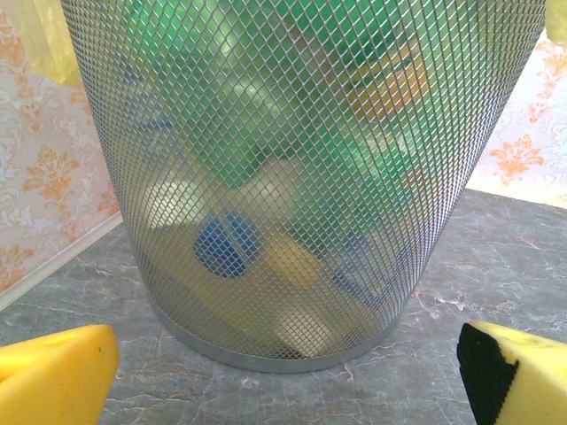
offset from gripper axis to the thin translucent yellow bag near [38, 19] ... 10.5 cm left, then 8.2 cm up
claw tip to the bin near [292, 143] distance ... 7.0 cm
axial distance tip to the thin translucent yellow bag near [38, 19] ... 9.7 cm
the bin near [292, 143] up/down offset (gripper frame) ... 3.9 cm up
